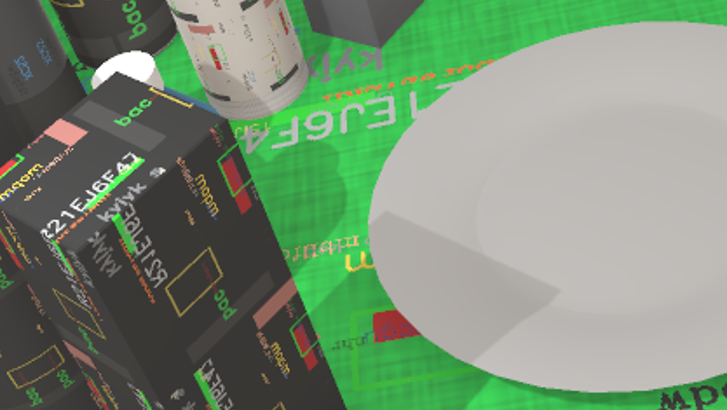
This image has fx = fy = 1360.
Question: Is point (131, 30) located more distant from the camera compared to the box at (173, 297)? Answer in JSON.
Answer: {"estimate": true}

Question: Let me know the depth of point (532, 30). (Unit: centimetres) Answer in JSON.
Answer: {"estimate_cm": 79}

Question: Work out which of point (115, 65) and point (436, 152) is closer to the camera. Answer in JSON.
Answer: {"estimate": "point (115, 65)"}

